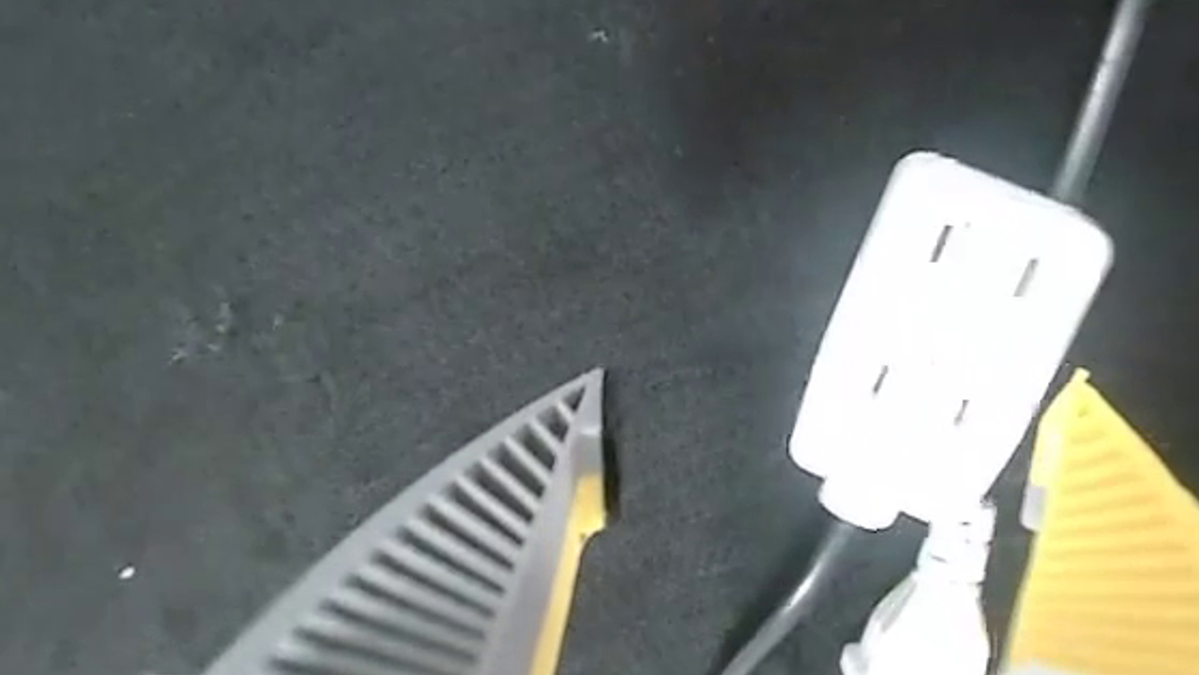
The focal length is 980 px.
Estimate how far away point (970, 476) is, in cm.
14.7
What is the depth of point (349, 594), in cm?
8.7
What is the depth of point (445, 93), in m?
0.15
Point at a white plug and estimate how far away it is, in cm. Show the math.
Pixel: (918, 658)
Edges: (863, 637), (990, 641)
Apparent size = √((990 − 863)² + (641 − 637)²) = 127 px
Actual size ≈ 2.1 cm
Depth = focal length × actual size / apparent size = 980 × 2.1 / 127 = 16.2 cm
